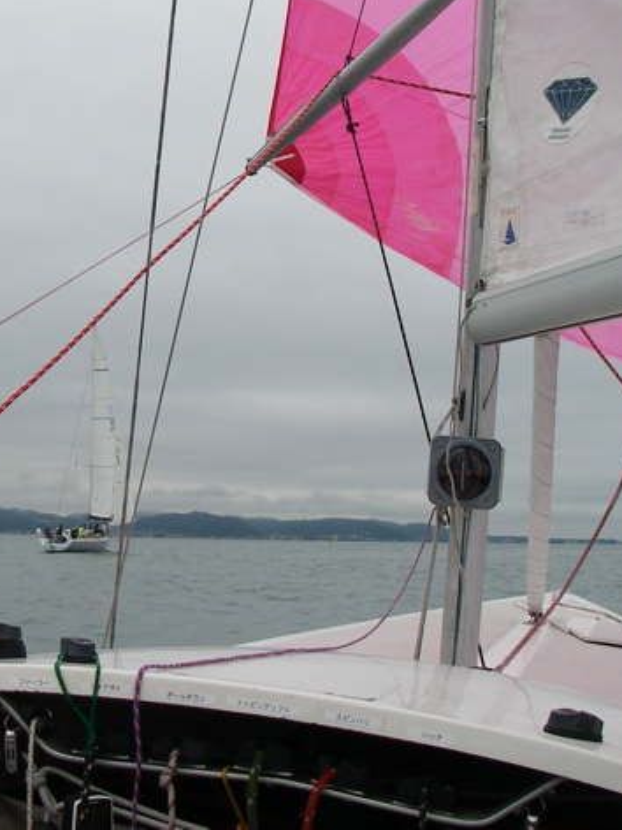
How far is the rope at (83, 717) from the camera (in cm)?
211.0
